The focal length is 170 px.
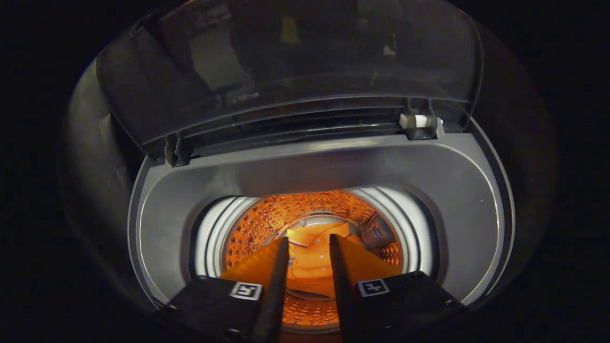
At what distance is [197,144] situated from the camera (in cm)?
16.8

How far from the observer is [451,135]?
0.122 m

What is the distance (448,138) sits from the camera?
120mm

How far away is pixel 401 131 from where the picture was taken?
13.9cm

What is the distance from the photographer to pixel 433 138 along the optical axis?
12.4cm

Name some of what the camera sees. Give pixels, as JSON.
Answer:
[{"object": "perforated drum", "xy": [257, 222]}, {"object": "top-loading washing machine", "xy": [441, 186]}, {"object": "orange garment", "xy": [308, 263]}]

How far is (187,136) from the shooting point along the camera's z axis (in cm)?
15.5

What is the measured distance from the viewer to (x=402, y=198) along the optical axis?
0.172 meters

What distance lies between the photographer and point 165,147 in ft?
0.475
